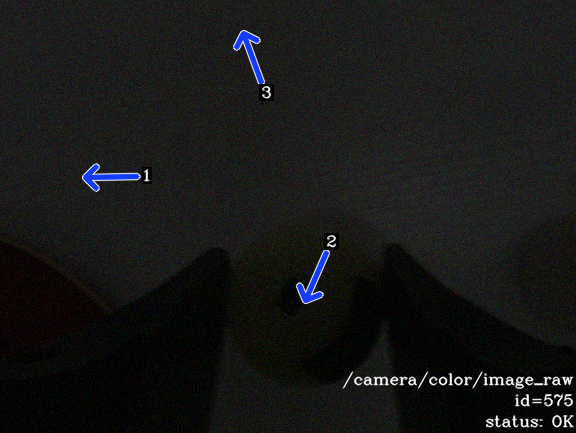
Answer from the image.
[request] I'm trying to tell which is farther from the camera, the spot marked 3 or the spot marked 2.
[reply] spot marked 3
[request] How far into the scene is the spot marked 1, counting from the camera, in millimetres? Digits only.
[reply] 276
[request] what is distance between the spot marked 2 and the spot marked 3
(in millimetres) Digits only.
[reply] 185
